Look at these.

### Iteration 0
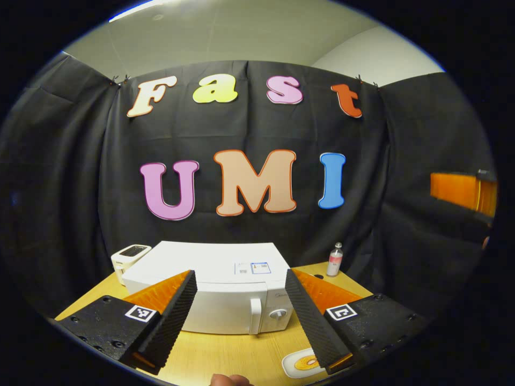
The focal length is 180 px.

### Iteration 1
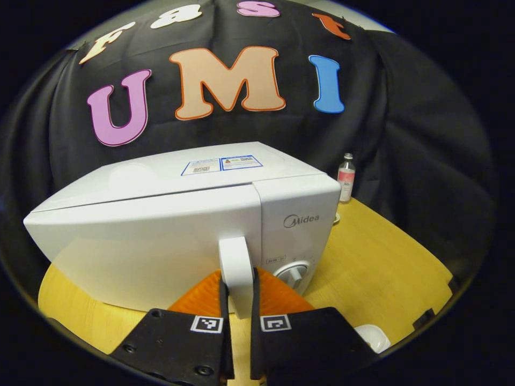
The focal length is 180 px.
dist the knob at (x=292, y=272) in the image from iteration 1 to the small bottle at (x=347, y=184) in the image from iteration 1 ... 44 cm

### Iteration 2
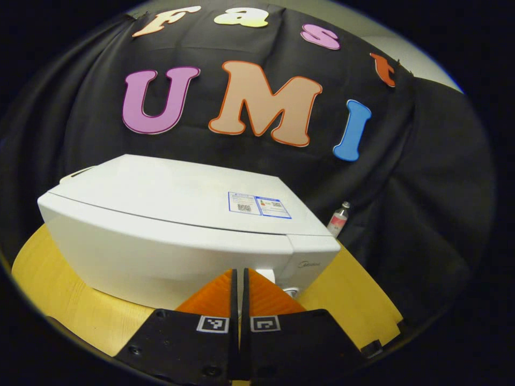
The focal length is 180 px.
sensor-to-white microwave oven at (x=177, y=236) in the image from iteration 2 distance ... 13 cm
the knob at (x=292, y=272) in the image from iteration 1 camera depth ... 15 cm
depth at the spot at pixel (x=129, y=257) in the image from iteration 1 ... 11 cm
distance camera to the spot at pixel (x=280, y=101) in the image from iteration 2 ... 47 cm
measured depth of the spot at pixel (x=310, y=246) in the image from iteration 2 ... 17 cm
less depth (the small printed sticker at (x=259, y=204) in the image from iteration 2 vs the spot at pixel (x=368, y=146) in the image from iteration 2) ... the small printed sticker at (x=259, y=204) in the image from iteration 2
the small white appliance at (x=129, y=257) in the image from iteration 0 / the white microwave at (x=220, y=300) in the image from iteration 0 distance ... 43 cm
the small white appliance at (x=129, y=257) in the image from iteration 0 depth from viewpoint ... 46 cm
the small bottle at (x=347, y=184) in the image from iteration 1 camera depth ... 49 cm
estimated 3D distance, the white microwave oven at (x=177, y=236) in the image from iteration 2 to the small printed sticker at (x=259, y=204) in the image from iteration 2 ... 13 cm
